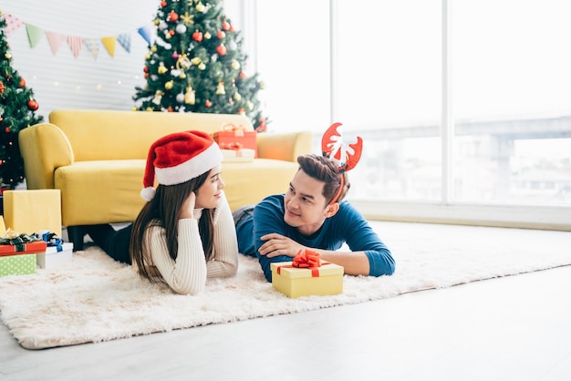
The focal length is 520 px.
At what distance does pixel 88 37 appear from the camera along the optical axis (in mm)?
4312

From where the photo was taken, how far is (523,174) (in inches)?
147

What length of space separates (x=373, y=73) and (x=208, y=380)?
402 cm

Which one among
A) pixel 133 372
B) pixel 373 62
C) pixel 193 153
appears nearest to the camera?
pixel 133 372

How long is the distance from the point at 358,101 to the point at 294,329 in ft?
12.1

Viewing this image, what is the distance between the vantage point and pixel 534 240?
2939 mm

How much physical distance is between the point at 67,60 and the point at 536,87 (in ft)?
11.9

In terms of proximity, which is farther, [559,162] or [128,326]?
[559,162]

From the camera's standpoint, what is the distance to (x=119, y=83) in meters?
4.53

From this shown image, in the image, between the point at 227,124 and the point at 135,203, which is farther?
the point at 227,124

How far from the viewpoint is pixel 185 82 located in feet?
13.7

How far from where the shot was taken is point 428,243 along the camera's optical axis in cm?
271

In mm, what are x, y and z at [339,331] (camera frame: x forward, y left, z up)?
(1292, -136, -353)

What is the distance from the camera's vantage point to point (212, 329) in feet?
4.33

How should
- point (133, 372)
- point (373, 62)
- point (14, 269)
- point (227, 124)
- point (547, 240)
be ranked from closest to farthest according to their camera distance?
1. point (133, 372)
2. point (14, 269)
3. point (547, 240)
4. point (227, 124)
5. point (373, 62)

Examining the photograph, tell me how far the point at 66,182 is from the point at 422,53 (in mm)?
3008

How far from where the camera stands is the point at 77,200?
8.55ft

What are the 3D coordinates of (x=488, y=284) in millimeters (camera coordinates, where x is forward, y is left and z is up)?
(1810, -711, -331)

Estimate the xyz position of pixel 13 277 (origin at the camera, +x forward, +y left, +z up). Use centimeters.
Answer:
(194, 102, -33)

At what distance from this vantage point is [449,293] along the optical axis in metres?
1.68

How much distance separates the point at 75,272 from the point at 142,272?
1.36 ft

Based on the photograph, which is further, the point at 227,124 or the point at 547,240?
the point at 227,124

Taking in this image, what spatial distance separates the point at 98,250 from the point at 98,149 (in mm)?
918
